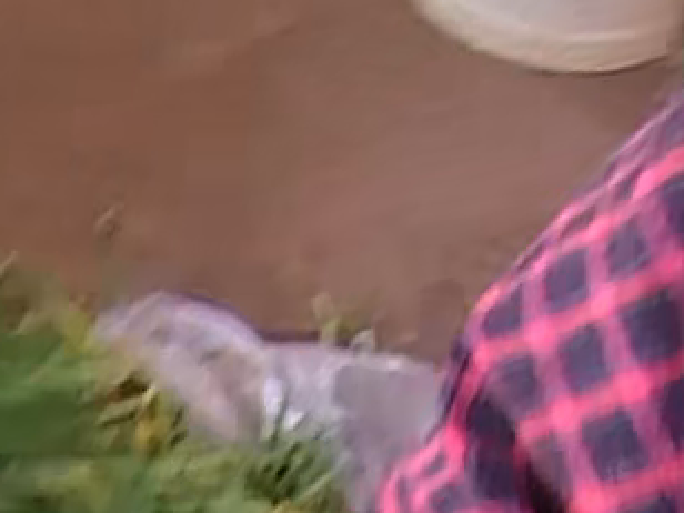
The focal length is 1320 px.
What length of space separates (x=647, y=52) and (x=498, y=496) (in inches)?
38.59

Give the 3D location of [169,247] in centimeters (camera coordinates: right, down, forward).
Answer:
(-13.6, -0.7, 103.8)

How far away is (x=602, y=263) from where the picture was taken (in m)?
0.284

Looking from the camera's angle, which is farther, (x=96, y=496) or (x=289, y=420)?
(x=289, y=420)

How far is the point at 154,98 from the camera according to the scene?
1.187 m

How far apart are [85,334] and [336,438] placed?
175 millimetres

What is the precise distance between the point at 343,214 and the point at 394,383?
0.257 meters

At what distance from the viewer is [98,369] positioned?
85.4 centimetres

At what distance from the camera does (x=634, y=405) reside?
274 mm

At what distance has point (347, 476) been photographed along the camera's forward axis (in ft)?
2.717

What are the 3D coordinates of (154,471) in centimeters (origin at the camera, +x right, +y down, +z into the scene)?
(-11.5, 13.2, 81.1)

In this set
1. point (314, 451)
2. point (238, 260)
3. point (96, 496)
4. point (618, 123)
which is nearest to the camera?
point (96, 496)

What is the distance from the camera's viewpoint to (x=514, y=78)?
3.841ft

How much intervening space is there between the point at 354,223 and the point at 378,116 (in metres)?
0.093

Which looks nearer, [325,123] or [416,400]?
[416,400]

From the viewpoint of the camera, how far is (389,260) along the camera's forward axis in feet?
3.685

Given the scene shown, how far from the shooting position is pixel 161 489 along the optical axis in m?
0.799

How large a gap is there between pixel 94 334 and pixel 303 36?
0.358 m

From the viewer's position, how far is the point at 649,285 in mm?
274

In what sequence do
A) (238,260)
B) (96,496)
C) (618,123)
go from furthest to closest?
1. (618,123)
2. (238,260)
3. (96,496)

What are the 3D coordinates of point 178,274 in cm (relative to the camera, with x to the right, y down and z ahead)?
(-13.1, 1.4, 105.5)

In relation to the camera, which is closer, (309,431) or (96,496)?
(96,496)

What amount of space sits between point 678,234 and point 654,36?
1.012 m
